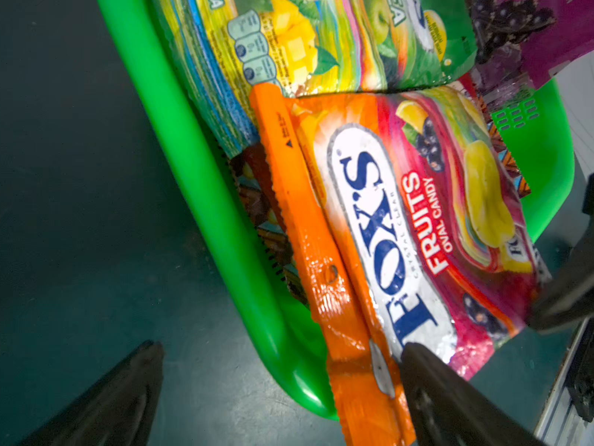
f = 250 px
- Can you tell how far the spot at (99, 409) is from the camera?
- Its depth is about 6.4cm.
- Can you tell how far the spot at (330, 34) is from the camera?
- Its depth is about 11.1cm.
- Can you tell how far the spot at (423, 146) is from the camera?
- Its depth is about 12.7cm.
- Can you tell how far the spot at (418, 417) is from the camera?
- Its depth is about 9.0cm.
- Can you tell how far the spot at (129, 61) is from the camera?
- Its depth is about 9.0cm.
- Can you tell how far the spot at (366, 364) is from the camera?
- Its depth is about 9.3cm.
